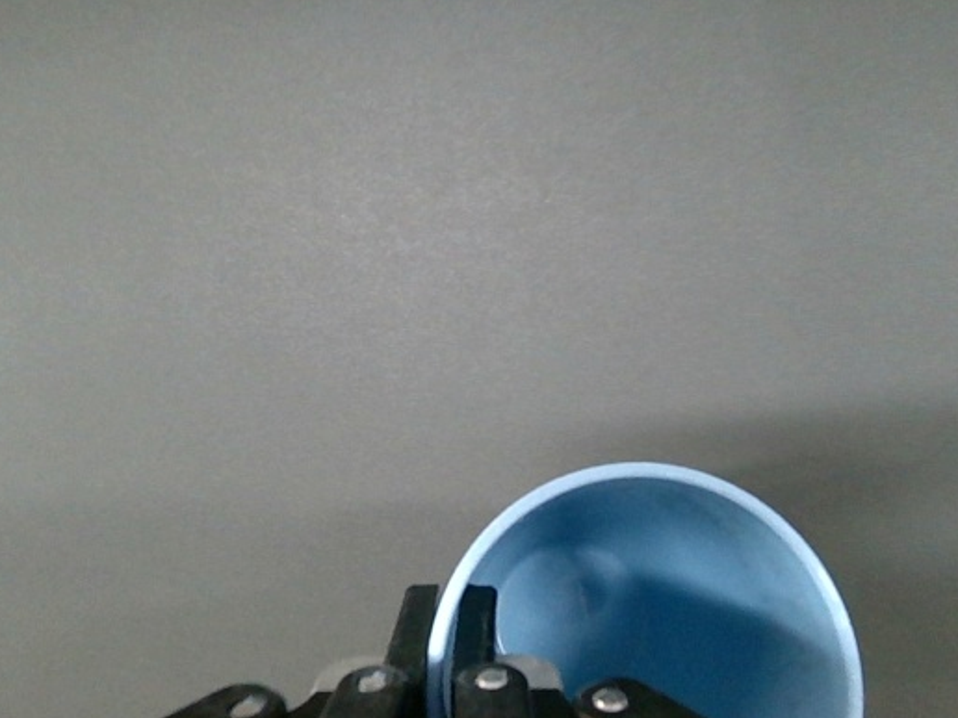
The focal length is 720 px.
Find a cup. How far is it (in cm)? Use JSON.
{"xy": [650, 574], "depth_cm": 19.7}
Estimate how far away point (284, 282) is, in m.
0.26
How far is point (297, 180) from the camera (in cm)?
25.9
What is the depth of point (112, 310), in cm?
27.5
